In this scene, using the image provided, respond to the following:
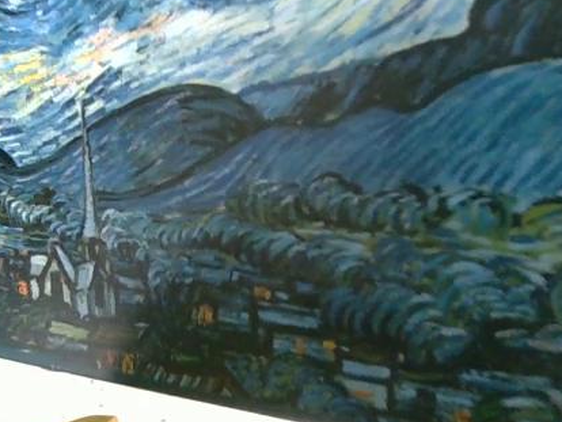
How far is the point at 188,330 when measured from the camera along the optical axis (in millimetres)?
78

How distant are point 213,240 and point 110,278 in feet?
0.065

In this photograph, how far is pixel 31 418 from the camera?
0.194 meters

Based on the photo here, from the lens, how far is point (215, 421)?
0.166 metres

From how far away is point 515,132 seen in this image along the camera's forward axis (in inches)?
2.38

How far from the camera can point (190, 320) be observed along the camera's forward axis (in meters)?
0.078

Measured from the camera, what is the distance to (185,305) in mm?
78

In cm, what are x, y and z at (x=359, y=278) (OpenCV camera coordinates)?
(1.0, 0.9, 6.8)

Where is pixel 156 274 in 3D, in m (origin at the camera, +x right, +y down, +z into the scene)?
(-0.019, 0.010, 0.080)

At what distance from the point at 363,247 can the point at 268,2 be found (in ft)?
0.111

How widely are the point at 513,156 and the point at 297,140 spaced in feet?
0.085

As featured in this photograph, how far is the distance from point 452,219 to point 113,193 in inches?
1.95

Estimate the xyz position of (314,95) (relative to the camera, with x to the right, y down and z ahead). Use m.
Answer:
(0.004, -0.015, 0.069)

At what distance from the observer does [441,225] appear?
64 mm

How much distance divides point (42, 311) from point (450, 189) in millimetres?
68

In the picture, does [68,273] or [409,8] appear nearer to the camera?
[409,8]

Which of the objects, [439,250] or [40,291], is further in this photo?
[40,291]

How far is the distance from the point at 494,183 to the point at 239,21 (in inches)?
1.51

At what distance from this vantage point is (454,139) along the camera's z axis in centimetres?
6.3

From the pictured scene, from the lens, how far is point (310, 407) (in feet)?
0.238
